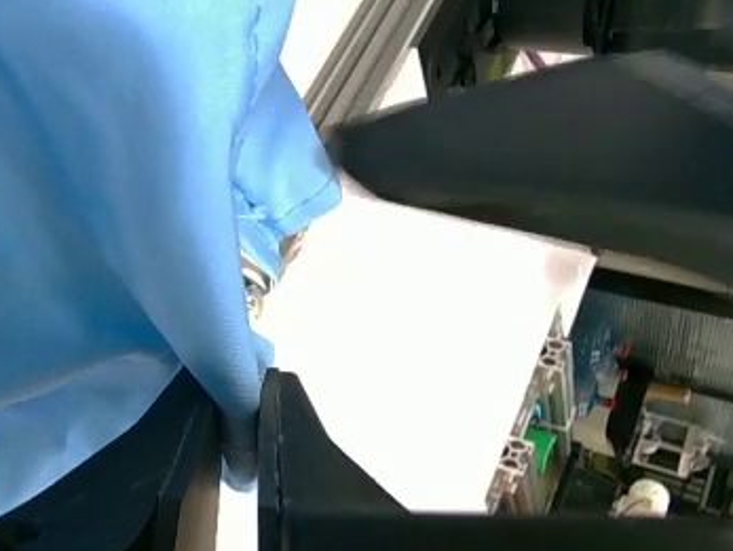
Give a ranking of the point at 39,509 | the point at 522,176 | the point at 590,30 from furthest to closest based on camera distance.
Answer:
the point at 590,30
the point at 522,176
the point at 39,509

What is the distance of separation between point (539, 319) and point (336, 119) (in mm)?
512

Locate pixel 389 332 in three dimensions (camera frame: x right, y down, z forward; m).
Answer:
(0.012, 0.033, 0.483)

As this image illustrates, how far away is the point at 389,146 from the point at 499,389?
2.168ft

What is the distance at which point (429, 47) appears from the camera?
0.433m

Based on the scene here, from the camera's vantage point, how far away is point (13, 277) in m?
0.148

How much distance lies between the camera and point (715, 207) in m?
0.115

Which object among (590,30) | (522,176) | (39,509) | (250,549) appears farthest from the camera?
(590,30)

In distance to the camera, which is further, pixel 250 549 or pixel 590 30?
pixel 590 30

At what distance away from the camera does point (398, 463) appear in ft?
1.805

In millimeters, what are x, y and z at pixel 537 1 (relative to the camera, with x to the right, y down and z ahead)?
(93, -152, 474)

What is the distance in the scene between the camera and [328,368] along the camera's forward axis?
413 millimetres

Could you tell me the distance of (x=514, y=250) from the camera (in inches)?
27.36

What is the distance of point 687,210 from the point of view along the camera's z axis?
115 millimetres

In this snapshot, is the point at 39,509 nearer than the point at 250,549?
No

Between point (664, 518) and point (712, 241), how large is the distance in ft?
0.290

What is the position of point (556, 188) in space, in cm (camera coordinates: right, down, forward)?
(2.5, -1.2, 11.5)

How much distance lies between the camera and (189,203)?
0.124 meters

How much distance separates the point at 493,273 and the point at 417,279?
16.3cm

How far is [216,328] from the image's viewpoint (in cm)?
12.4

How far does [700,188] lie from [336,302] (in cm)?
29.8

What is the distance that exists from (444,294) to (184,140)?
1.437 feet
